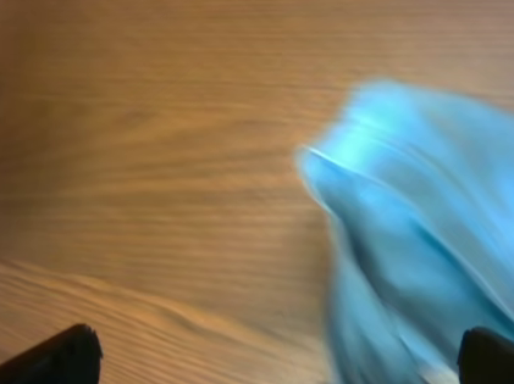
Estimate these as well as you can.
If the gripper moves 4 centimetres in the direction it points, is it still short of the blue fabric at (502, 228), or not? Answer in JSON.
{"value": true}
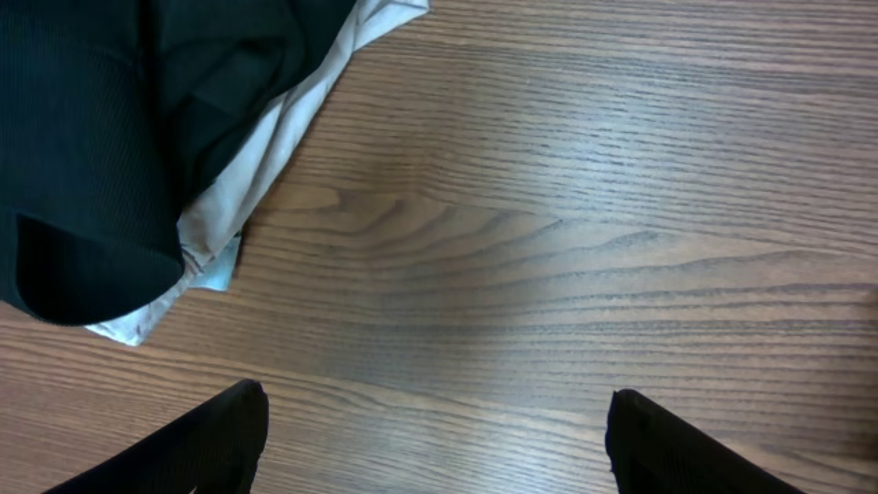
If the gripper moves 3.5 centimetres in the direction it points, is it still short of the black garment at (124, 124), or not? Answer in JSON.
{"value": true}
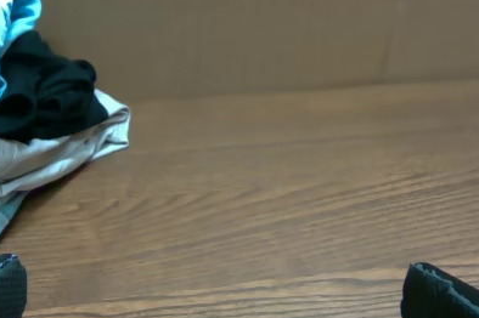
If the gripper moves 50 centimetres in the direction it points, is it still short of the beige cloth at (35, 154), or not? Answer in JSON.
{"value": false}
